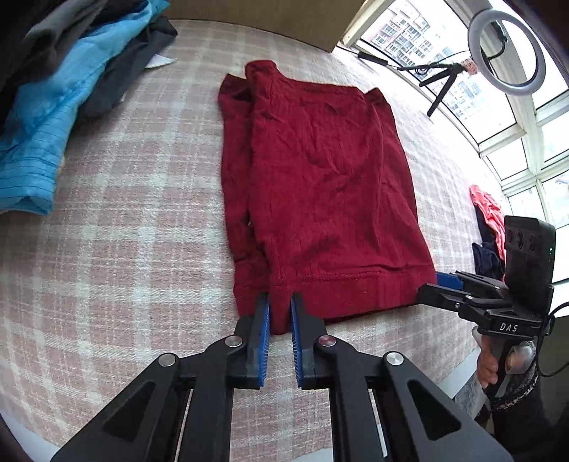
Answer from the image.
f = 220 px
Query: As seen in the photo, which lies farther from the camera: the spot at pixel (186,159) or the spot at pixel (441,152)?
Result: the spot at pixel (441,152)
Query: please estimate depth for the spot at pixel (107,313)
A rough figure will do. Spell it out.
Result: ten centimetres
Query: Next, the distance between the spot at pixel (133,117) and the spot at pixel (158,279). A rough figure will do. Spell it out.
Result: fourteen centimetres
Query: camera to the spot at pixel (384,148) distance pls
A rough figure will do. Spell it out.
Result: twenty-one centimetres
